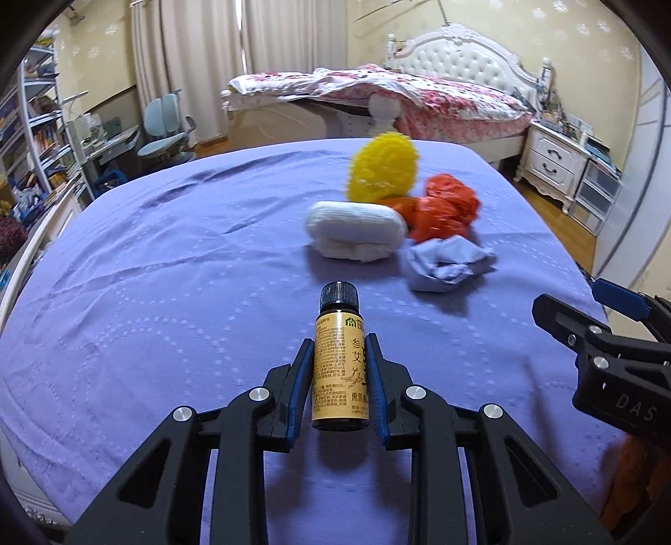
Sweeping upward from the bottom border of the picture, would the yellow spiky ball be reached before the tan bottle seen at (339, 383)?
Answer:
no
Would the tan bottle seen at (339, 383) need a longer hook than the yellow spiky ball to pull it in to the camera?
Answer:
no
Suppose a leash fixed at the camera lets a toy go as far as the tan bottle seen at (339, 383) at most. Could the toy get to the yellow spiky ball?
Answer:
no
